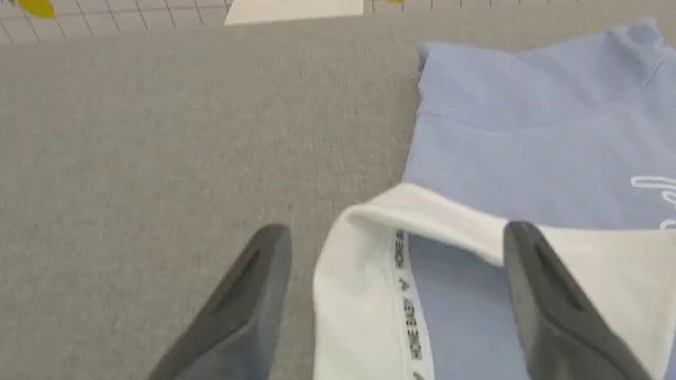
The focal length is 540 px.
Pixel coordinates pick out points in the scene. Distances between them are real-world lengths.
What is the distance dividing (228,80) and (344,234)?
0.17m

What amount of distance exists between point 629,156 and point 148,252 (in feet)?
0.75

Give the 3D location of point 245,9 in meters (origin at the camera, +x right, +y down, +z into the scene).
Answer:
(-0.139, -0.274, 0.838)

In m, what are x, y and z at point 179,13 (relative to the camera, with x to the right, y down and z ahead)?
(-0.249, -0.279, 0.880)

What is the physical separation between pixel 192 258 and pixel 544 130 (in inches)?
7.14

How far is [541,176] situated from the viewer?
252 millimetres

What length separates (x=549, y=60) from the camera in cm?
30.3

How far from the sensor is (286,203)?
0.852 feet

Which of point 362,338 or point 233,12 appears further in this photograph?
point 233,12

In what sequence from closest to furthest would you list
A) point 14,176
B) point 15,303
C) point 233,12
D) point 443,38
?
point 15,303 → point 14,176 → point 443,38 → point 233,12

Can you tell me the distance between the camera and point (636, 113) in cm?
27.3

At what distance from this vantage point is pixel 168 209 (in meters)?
0.27

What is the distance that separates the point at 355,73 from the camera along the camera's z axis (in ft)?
1.09

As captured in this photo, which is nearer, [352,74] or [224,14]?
[352,74]

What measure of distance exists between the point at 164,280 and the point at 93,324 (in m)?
0.03

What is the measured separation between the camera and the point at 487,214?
216mm

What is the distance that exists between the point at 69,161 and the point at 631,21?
1.162 feet

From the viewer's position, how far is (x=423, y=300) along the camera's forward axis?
212 mm

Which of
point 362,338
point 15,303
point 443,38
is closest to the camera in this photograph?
point 362,338

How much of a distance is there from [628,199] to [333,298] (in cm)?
13.9

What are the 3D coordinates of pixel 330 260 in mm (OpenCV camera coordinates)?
(-3, 28, 216)

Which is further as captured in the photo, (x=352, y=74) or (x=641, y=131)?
(x=352, y=74)

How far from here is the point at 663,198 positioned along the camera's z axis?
9.13 inches
